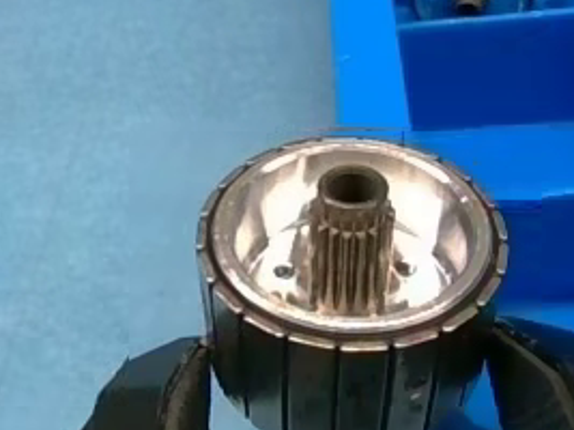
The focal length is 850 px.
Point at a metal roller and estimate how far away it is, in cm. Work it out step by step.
Location: (349, 250)
Edges: (205, 296), (493, 296)
Size in pixels = 493 - 205 = 288 px
Real size ~ 3.1 cm
Distance = focal length * real size / size in pixels = 850 * 3.1 / 288 = 9.1 cm
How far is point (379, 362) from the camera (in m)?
0.086
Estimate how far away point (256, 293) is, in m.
0.092
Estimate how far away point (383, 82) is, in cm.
15.4
